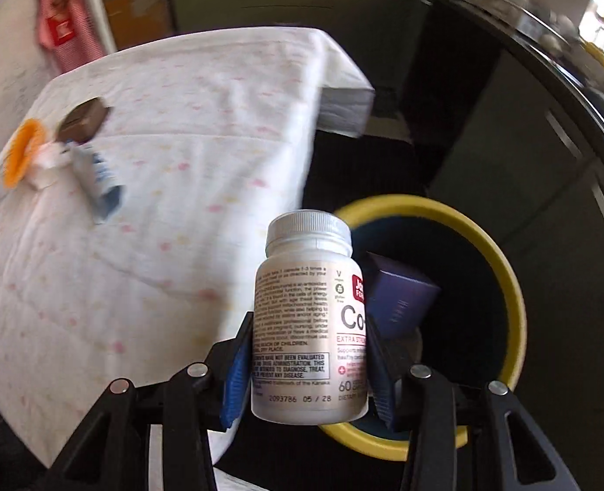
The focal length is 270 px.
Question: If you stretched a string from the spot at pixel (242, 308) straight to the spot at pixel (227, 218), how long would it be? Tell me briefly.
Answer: approx 60 mm

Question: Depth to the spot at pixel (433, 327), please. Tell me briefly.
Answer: Estimated at 305 mm.

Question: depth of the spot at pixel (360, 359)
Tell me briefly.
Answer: Maybe 89 mm.

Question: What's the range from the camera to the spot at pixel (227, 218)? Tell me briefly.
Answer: The camera is 174 mm from the spot at pixel (227, 218).

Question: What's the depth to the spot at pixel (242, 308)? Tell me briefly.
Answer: About 155 mm from the camera.

